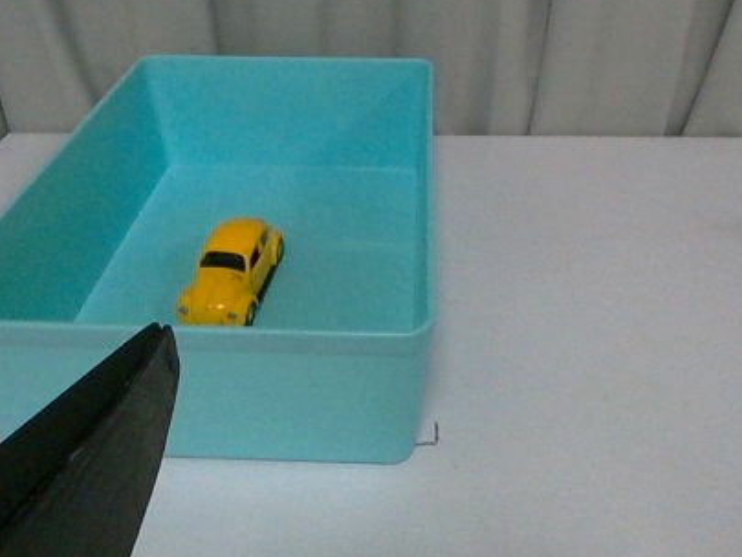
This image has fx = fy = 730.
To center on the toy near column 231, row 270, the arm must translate left.
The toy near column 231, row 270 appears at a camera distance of 17.6 inches.
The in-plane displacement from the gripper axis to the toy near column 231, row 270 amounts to 4.3 inches left and 8.0 inches down.
